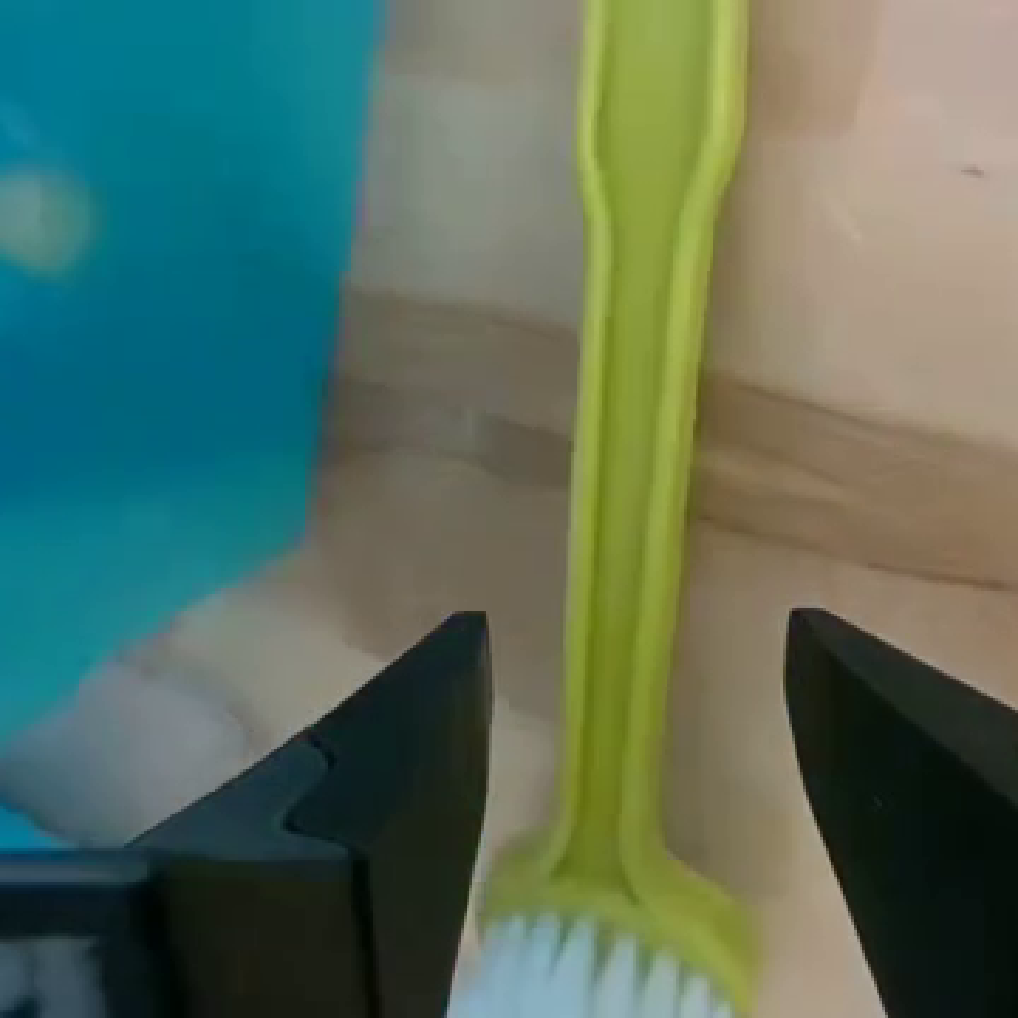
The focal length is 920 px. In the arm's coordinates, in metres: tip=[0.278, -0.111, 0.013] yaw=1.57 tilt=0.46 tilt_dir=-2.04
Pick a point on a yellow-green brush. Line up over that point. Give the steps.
Yellow-green brush: pixel (617, 937)
Going straight down, the gripper lands at: (665, 656)
Offset right in the picture: about -0.003 m
Offset up in the picture: about -0.034 m
Picture right, in the arm's axes = (cos(yaw), sin(yaw)) = (cos(1.57), sin(1.57)) = (0.001, 1.000)
Picture up, in the arm's axes = (-sin(yaw), cos(yaw)) = (-1.000, 0.001)
Move = offset right * picture right + offset up * picture up = -0.003 * (0.001, 1.000) + (-0.034) * (-1.000, 0.001) = (0.034, -0.003) m
Goal = tip + move = (0.278, -0.111) + (0.034, -0.003) = (0.312, -0.114) m
Distance to move = sqrt(0.034^2 + (-0.003)^2) = 0.034 m
Lined up to begin with (within 0.02 m)? 0.034 >= 0.02, so no
